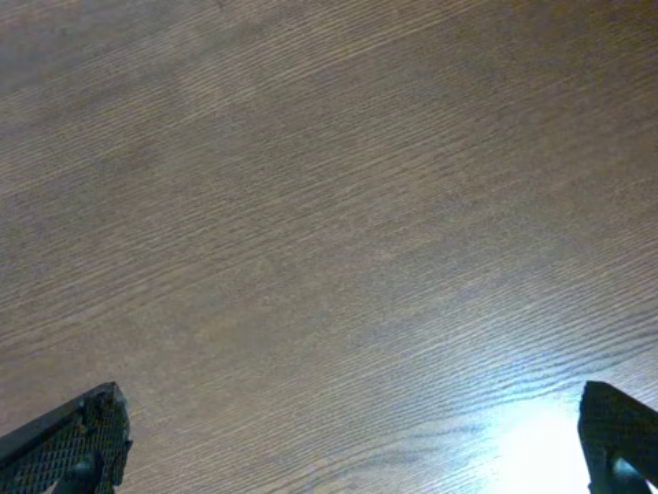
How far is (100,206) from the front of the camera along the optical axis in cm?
30.7

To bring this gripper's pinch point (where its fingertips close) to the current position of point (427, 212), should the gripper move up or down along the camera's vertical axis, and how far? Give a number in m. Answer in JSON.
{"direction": "up", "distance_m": 0.059}

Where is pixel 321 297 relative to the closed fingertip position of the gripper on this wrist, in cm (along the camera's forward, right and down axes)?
(21.1, -0.7, 0.0)

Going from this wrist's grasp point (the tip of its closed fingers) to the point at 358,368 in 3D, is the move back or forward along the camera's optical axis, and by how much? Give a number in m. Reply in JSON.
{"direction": "forward", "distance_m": 0.208}

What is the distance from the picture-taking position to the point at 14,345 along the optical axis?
11.83 inches

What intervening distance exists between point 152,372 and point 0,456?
9.90 inches

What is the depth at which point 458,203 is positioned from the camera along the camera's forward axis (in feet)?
1.020

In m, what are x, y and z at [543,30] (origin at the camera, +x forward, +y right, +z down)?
(0.319, 0.158, -0.159)

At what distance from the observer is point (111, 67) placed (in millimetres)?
312

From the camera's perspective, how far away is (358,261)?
30.7cm

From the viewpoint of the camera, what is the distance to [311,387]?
302mm

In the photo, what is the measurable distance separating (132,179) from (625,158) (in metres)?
0.351

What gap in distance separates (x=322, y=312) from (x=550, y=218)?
17.4cm

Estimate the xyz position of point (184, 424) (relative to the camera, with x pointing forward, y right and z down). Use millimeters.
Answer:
(299, -96, 119)

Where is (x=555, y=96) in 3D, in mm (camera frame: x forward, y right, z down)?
(316, 165, -109)

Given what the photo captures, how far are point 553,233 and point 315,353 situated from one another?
0.187 m

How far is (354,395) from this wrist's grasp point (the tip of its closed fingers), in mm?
218

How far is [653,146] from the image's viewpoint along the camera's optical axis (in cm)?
31.5

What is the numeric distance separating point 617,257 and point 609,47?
15.5cm

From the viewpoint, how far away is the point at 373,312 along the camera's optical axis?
0.306 metres

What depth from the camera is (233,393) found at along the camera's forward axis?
30.1 cm

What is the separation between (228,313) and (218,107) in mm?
143
